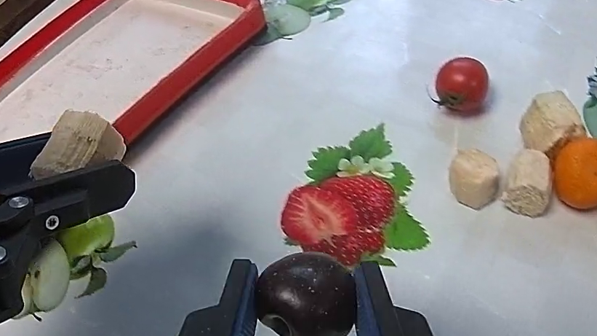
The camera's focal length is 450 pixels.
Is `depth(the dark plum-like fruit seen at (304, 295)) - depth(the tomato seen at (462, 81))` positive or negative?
Negative.
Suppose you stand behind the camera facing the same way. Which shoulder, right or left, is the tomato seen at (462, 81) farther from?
Left.
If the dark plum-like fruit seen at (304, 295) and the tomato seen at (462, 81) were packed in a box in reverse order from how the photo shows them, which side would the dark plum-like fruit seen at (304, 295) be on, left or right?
Right.
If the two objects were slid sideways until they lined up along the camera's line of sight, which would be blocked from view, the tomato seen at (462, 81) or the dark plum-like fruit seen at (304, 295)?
The tomato.
